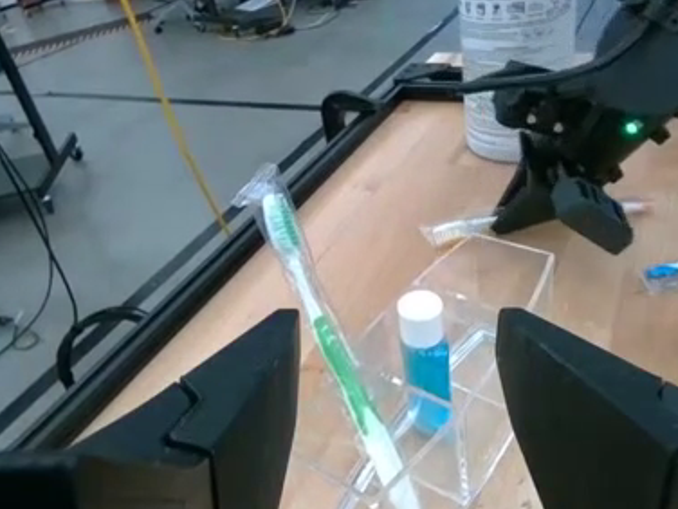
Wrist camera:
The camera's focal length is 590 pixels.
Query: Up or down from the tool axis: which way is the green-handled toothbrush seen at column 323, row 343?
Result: down
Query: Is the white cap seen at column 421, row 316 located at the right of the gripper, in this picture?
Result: Yep
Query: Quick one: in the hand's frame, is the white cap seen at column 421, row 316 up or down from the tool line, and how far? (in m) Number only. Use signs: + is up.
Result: -0.083
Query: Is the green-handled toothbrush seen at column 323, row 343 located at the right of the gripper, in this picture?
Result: Nope
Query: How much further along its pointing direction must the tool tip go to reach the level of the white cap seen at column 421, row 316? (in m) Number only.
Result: 0.155
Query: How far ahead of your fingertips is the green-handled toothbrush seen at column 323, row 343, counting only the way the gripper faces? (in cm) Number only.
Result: 15.1
